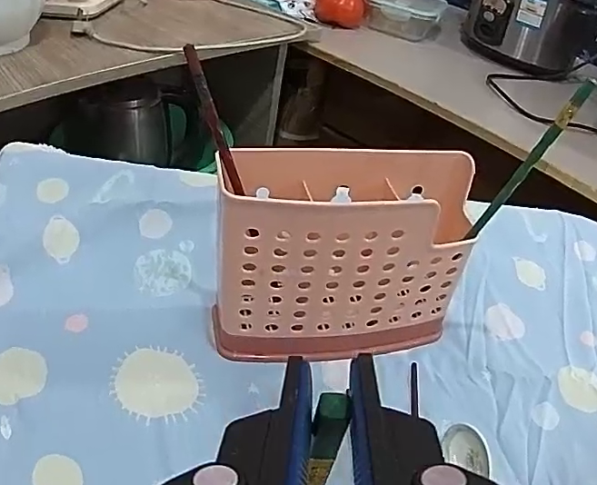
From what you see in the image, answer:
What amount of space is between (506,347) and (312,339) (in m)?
0.17

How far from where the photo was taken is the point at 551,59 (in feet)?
3.17

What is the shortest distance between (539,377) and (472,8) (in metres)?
0.84

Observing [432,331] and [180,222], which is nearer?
[432,331]

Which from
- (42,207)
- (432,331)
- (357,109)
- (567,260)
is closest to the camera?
(432,331)

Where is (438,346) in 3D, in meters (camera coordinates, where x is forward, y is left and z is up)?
(0.445, -0.114, -0.086)

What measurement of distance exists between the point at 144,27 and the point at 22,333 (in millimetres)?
577

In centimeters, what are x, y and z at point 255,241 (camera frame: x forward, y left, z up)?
(34.8, 2.7, 0.1)

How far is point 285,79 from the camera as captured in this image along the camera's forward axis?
1083 mm

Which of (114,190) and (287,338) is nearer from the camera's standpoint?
(287,338)

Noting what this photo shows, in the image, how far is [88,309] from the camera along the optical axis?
16.67 inches

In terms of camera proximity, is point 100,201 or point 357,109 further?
point 357,109

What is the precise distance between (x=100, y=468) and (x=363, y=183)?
0.27 m

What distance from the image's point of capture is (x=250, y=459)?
0.297ft

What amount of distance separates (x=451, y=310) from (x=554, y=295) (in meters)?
0.12

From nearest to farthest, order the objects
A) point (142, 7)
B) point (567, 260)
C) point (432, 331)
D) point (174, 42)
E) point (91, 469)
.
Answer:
point (91, 469), point (432, 331), point (567, 260), point (174, 42), point (142, 7)

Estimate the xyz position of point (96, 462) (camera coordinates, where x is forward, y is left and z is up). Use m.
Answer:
(0.324, 0.131, -0.142)

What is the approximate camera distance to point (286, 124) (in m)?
1.14

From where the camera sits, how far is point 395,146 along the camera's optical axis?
1017 millimetres

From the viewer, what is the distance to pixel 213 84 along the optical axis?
1060 mm

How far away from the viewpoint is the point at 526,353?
0.44 m

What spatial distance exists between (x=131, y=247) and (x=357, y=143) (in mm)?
682

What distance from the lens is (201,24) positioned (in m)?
0.84
